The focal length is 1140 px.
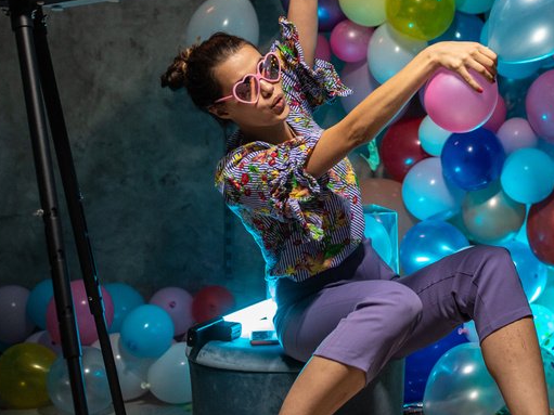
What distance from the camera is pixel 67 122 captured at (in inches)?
170

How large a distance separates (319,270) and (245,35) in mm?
1177

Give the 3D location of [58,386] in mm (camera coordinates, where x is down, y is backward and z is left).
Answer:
(479, -3251, 584)

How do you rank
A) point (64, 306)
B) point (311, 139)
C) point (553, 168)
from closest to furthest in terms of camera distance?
point (64, 306)
point (311, 139)
point (553, 168)

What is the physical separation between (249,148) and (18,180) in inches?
80.7

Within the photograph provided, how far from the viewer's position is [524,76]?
3570 millimetres

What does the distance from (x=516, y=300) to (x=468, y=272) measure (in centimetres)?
12

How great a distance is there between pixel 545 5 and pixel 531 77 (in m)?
0.99

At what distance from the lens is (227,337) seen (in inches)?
113

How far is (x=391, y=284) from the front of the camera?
7.93 feet

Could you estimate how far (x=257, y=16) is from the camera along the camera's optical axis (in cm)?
386

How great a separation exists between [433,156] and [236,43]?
1208 millimetres

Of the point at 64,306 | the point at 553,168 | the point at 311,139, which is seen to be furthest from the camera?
the point at 553,168

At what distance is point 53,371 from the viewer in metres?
3.27

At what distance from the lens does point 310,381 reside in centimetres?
229

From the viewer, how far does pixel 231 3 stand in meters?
3.50

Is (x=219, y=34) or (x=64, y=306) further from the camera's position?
(x=219, y=34)

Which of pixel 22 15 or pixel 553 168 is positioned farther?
pixel 553 168

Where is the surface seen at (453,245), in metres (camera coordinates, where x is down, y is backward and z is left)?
(0.12, -3.38, -0.53)

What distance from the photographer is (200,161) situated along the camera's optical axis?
13.3 ft

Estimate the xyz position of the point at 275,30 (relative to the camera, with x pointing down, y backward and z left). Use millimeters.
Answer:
(-609, -3925, 5)

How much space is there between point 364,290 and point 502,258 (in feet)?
0.99

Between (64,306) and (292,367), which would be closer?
(64,306)
